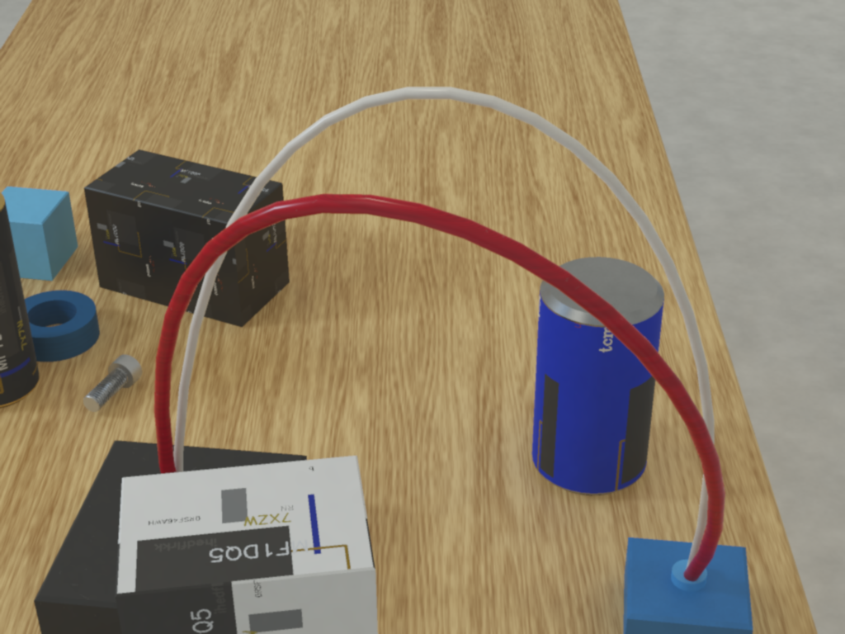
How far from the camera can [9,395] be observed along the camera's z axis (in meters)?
0.849

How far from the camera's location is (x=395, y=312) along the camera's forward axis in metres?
0.942

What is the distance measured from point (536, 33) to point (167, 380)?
0.814 metres

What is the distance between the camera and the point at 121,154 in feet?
3.739

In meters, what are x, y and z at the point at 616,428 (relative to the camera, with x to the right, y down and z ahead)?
(0.105, 0.060, 0.754)

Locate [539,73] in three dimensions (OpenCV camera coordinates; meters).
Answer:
(0.107, -0.223, 1.271)

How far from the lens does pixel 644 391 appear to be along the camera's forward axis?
2.467ft

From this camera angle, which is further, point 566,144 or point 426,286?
point 426,286

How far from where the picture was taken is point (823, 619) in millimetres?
1577

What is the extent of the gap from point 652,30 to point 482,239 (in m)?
2.646

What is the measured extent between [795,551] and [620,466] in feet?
3.215

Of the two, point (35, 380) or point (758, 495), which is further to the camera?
point (35, 380)

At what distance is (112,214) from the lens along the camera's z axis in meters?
0.927

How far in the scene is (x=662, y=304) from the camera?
2.403 ft

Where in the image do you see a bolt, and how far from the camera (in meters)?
(114, 381), 0.856 meters

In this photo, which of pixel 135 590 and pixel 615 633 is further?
pixel 615 633

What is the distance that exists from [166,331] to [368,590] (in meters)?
0.157

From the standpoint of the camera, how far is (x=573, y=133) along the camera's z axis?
45.95 inches
